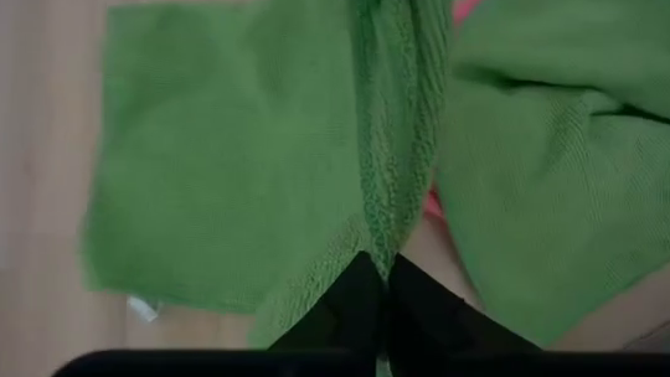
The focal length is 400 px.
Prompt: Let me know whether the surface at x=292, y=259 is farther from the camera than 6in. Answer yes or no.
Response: Yes.

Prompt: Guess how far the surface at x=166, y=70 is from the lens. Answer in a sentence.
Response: In this image, the depth of the surface at x=166, y=70 is roughly 10.3in.

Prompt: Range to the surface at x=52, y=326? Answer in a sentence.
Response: The surface at x=52, y=326 has a depth from the camera of 9.7in.

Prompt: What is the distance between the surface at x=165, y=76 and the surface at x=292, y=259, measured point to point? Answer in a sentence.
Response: The distance of the surface at x=165, y=76 from the surface at x=292, y=259 is about 5.6in.

